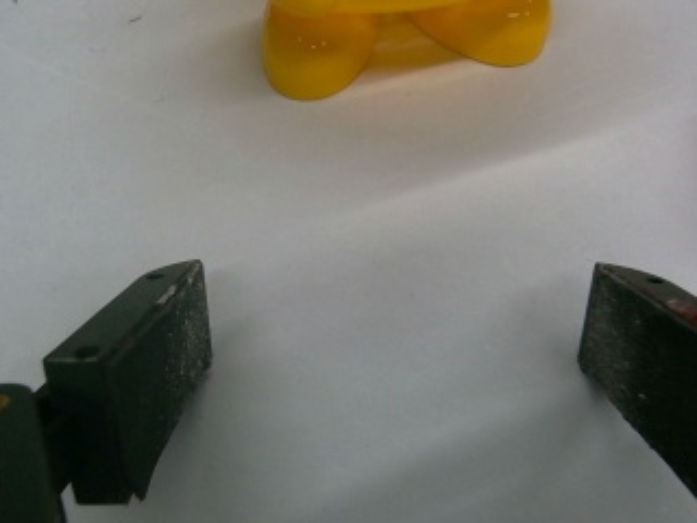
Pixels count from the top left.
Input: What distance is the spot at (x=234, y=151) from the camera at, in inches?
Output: 5.1 inches
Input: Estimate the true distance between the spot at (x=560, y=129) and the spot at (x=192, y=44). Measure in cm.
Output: 11.5 centimetres
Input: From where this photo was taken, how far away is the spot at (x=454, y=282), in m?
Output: 0.110 metres
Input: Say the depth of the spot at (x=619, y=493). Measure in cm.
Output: 8.8 centimetres
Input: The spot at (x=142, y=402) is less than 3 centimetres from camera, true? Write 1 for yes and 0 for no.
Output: 0
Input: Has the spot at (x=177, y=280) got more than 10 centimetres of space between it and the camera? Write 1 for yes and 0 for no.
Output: 0
